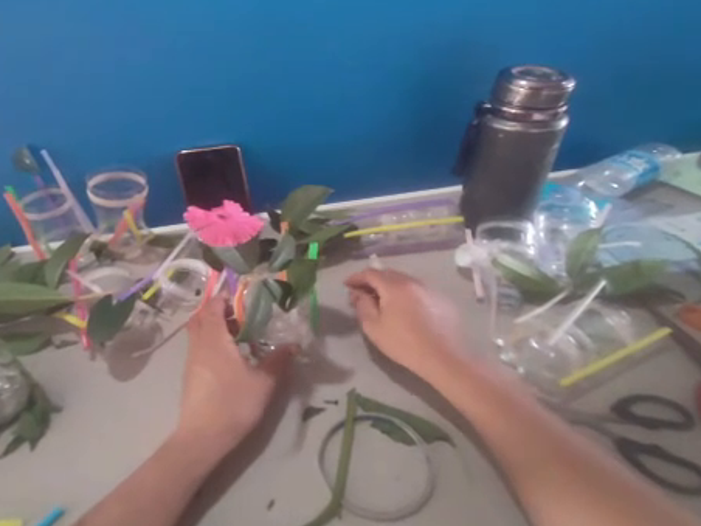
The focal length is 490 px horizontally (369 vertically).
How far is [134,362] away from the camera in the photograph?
1.572 ft

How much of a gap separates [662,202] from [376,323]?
1.657 ft

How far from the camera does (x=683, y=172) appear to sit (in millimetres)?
779

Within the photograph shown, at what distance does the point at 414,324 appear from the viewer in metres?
0.441

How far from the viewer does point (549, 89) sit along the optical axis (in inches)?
18.38

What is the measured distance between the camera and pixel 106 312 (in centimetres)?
43.9

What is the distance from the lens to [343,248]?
2.014ft

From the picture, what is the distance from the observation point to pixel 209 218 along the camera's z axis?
0.303 m

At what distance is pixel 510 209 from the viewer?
23.28 inches

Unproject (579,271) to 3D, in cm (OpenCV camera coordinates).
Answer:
(22.9, 0.2, 57.0)

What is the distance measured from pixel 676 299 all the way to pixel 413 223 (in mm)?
266

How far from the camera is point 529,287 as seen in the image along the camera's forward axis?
1.798 feet

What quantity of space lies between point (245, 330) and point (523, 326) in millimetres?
257

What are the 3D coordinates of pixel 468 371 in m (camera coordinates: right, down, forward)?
(0.083, 0.101, 0.426)

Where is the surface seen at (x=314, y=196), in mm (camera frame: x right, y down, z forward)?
(-29, -70, 383)
